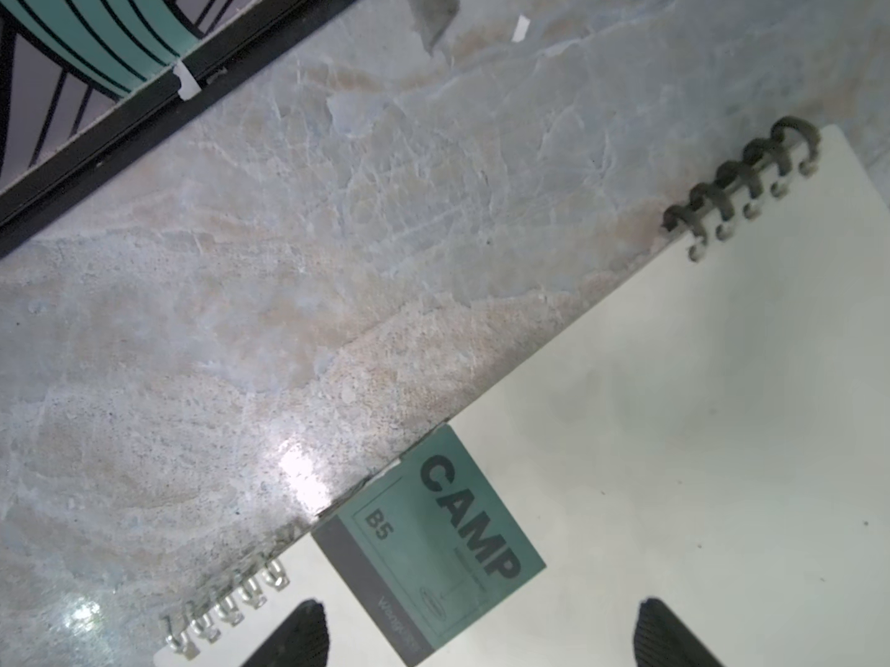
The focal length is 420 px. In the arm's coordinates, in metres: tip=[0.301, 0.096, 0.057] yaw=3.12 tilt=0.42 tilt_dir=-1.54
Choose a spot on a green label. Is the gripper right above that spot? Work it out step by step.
Green label: at (426, 545)
Where the gripper would land: (483, 525)
Error right in the image ≈ -0.020 m
Error up in the image ≈ -0.007 m
Image right, in the arm's axes = (cos(yaw), sin(yaw)) = (cos(3.12), sin(3.12)) = (-1.000, 0.022)
Image up, in the arm's axes = (-sin(yaw), cos(yaw)) = (-0.022, -1.000)
Move = error right * image right + error up * image up = -0.020 * (-1.000, 0.022) + (-0.007) * (-0.022, -1.000) = (0.020, 0.007) m
Target = tip + move = (0.301, 0.096) + (0.020, 0.007) = (0.321, 0.103) m
Length of the move = sqrt(0.020^2 + 0.007^2) = 0.021 m
Lined up (within 0.02 m)? 0.021 >= 0.02, so no
